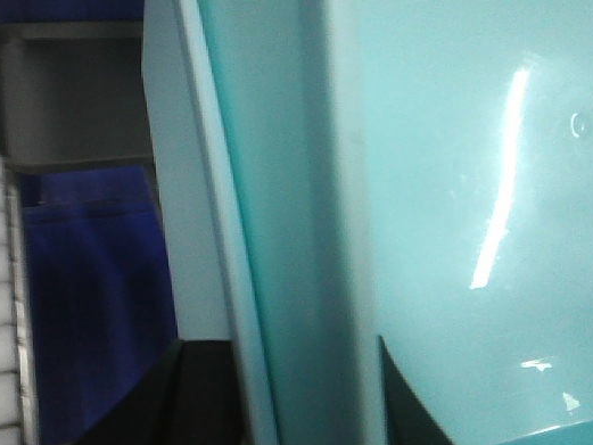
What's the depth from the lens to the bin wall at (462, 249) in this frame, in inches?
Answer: about 7.7 inches
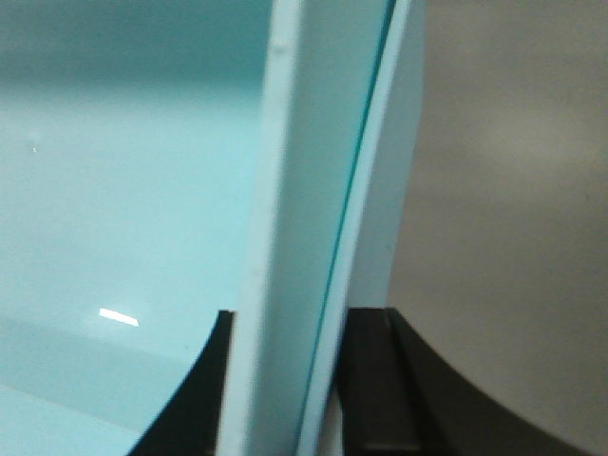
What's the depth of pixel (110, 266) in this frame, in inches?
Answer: about 8.4 inches
